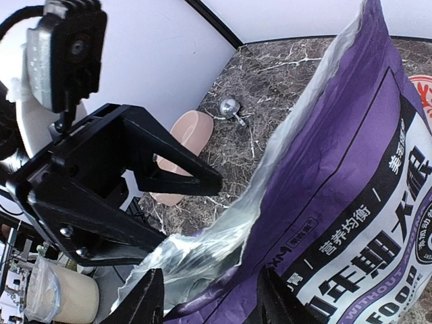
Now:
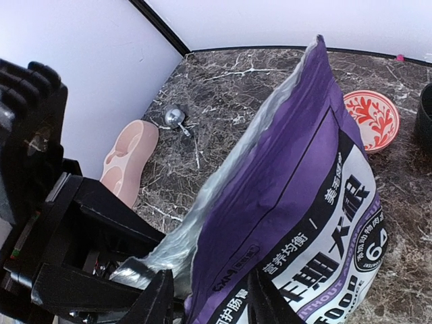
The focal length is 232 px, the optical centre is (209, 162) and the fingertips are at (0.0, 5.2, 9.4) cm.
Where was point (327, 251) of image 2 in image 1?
[389, 230]
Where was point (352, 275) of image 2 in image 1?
[412, 265]
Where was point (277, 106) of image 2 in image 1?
[342, 52]
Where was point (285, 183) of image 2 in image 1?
[347, 145]
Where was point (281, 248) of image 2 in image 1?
[342, 223]
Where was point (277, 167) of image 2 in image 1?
[340, 125]
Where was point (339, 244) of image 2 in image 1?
[402, 224]
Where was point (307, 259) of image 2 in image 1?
[368, 238]
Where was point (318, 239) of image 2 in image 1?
[381, 214]
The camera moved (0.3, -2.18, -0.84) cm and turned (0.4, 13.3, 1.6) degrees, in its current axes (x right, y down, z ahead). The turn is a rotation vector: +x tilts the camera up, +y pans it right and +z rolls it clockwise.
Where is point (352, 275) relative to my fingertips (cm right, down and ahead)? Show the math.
Match in image 1: (412, 265)
Lens distortion: significant, but it mostly cancels in the depth
Without the rotation = (412, 265) rotated by (-0.4, -13.3, -1.6) degrees = (334, 247)
Parallax in y = 247 - 275 = -28 px
Pixels from centre = 247 - 162 = 85 px
Depth = (focal length * move down - pixels from centre * move ahead) / parallax = (232 * (-2.18) - 85 * (-0.84)) / (-28) = (-505.76 - (-71.4)) / (-28) = -434.36 / (-28) = 15.5 cm
Right of the camera: about 12.1 cm
Down from the camera: about 9.5 cm
From the fingertips = (right, down, depth) - fingertips = (12.1, 9.5, 15.5) - (0.0, 5.2, 9.4) = (12.1, 4.3, 6.1) cm
Would the fingertips close on that exact spot? no
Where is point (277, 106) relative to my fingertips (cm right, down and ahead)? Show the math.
Match in image 1: (342, 52)
Lens distortion: too large to triangulate
Estimated depth: about 9.4 cm
Right of the camera: about 2.9 cm
Down from the camera: about -2.4 cm
From the fingertips = (right, down, depth) - fingertips = (2.9, -2.4, 9.4) - (0.0, 5.2, 9.4) = (2.9, -7.6, 0.0) cm
Would the fingertips close on that exact spot? no
